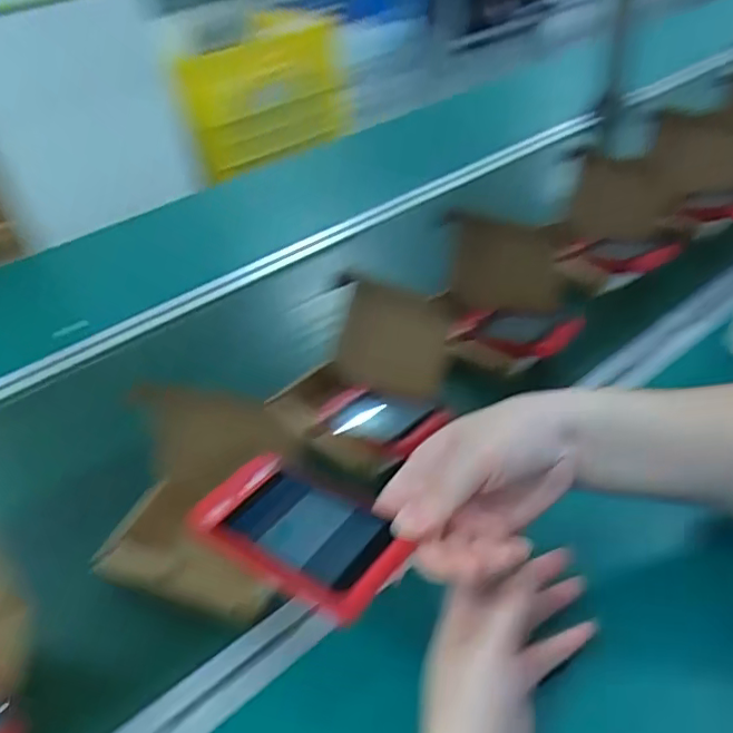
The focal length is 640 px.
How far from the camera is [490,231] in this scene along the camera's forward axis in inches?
26.51

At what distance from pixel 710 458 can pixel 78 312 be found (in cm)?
137.2

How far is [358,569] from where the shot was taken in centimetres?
32.3

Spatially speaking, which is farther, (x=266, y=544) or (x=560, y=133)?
(x=560, y=133)

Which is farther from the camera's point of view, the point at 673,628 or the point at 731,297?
the point at 731,297

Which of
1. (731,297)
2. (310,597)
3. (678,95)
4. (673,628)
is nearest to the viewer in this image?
(310,597)

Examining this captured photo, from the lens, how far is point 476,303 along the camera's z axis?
71.8 centimetres

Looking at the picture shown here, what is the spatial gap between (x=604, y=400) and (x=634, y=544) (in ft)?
0.501

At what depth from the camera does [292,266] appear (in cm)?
77.8

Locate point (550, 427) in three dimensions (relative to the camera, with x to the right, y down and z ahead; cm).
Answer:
(10.2, 3.4, 35.7)

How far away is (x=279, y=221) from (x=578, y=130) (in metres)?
0.835

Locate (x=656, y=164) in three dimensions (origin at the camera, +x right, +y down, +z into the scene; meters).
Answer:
(0.355, -0.248, 0.787)

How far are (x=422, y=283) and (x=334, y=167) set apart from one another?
0.744 meters

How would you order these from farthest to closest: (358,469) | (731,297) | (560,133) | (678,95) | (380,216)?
(678,95) → (560,133) → (380,216) → (731,297) → (358,469)

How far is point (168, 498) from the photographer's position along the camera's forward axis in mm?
515

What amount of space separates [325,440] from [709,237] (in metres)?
0.530

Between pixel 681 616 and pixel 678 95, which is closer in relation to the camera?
pixel 681 616

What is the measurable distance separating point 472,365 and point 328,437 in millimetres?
154

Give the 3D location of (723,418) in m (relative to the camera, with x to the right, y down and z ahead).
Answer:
(0.210, 0.030, 0.378)

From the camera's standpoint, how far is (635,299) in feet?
2.256

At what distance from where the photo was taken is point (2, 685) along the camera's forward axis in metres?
0.417

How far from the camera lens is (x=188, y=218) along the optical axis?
1.650 metres

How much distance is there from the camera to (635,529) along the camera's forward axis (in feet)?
1.507
